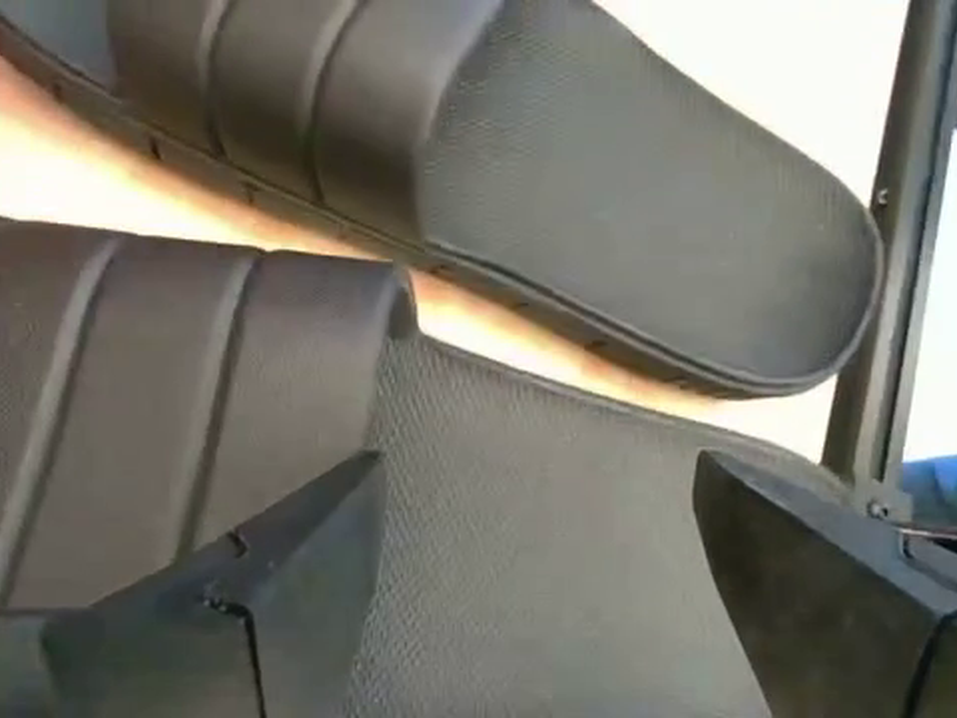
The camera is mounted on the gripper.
- How much approach distance remains between the fingertips and the footbed at (557,599), in millimeters? Roughly is fine.
- 49 millimeters
- Operator question: is the footbed at (557,599) on the right of the gripper?
- yes
- if the hand moves 21 millimeters straight ahead, does it still fall short of the ribbed strap at (58,399)
- yes
- Tell me the sideways offset of the ribbed strap at (58,399) relative to the end effector. I need it in millimeters. Roughly is fine.
- 102 millimeters left
